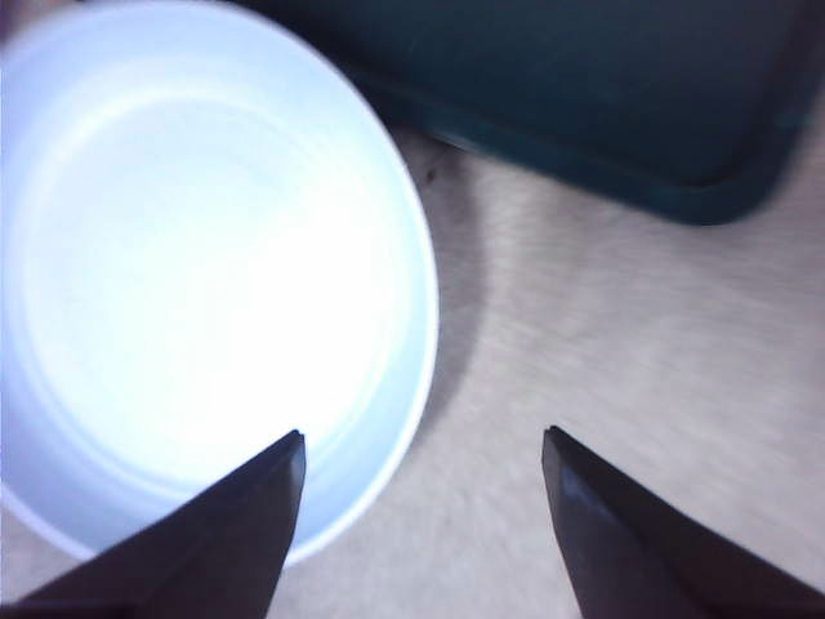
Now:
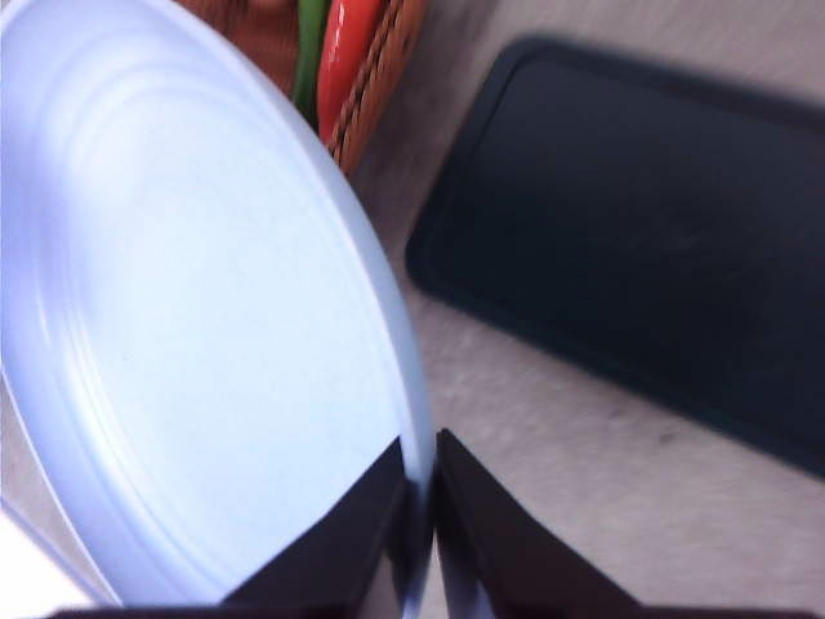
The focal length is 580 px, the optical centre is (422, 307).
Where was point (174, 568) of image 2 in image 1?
out of view
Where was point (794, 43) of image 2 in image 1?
out of view
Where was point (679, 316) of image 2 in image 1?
out of view
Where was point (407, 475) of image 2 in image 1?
on the gripper
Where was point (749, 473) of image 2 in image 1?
[533, 208]
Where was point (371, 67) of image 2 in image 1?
out of view
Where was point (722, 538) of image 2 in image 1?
[502, 296]
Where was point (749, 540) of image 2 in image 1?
[534, 294]
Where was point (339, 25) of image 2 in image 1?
out of view
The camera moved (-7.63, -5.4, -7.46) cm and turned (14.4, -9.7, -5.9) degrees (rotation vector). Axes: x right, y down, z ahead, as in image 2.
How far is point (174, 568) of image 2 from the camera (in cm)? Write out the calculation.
Match in image 1: out of view, so can't triangulate
Depth ≈ 19.9 cm
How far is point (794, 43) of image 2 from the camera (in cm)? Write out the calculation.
Match in image 1: out of view, so can't triangulate
Depth ≈ 28.6 cm
